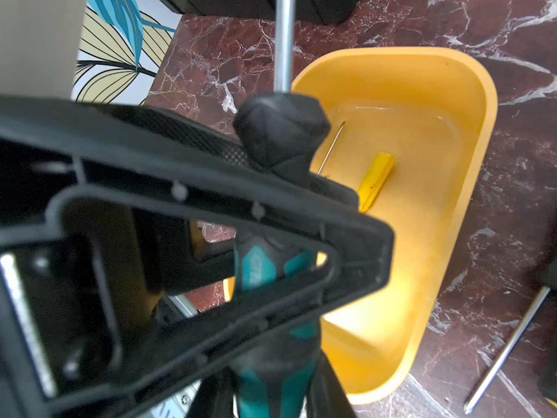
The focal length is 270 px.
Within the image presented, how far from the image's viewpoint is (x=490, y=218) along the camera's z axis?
21.3 cm

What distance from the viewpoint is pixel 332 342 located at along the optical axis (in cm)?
24.5

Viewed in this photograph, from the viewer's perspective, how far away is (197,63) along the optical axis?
1.487ft

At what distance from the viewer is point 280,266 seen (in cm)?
6.6

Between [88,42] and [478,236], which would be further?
[88,42]

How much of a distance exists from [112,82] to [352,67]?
0.49 meters

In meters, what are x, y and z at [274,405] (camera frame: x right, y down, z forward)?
(-0.001, 0.051, 0.075)

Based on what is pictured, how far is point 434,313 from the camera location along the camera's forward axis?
0.717 feet

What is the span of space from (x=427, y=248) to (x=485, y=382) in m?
0.09

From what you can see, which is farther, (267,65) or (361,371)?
(267,65)

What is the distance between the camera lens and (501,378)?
19.1 centimetres

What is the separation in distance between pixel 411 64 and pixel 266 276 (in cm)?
21.6

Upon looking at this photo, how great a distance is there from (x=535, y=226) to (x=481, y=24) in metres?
0.17

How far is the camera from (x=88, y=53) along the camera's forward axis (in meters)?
0.48

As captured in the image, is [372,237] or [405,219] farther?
[405,219]

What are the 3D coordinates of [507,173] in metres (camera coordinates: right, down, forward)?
(0.180, -0.026, 0.214)

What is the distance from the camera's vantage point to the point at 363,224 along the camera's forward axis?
0.203 feet

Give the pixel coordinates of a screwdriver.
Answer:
(275, 372)
